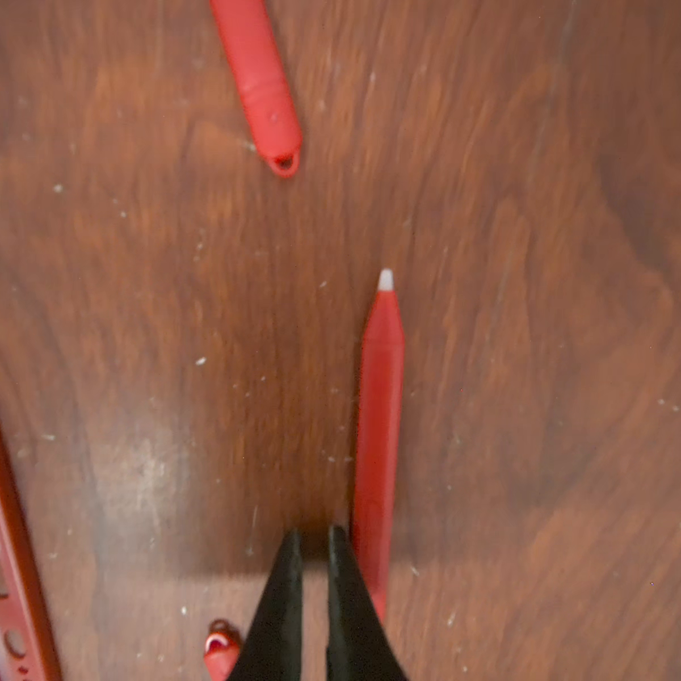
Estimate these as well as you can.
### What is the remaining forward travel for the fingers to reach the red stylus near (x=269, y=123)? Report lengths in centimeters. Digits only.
1.6

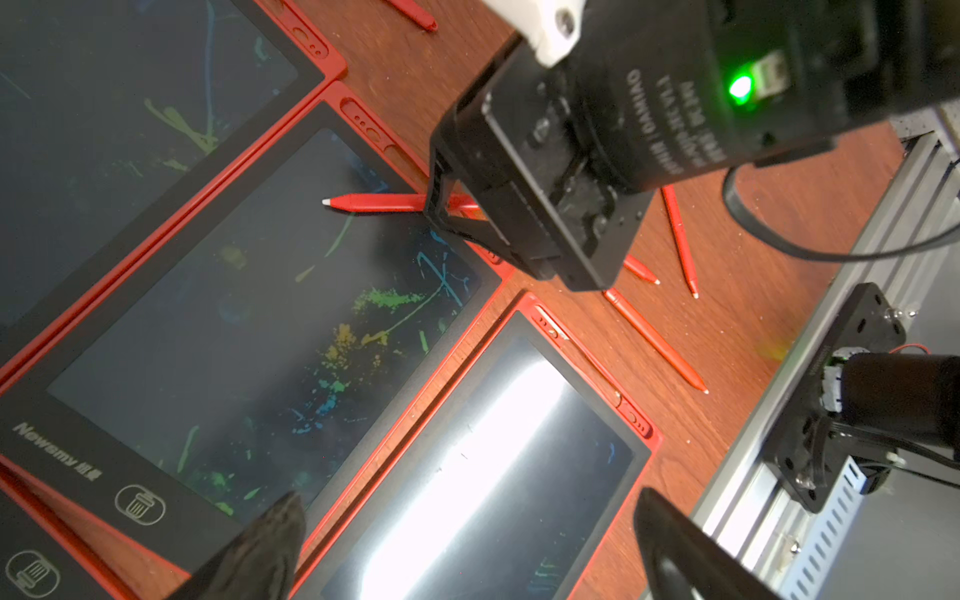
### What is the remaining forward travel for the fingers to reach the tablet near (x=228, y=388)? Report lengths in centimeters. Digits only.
6.9

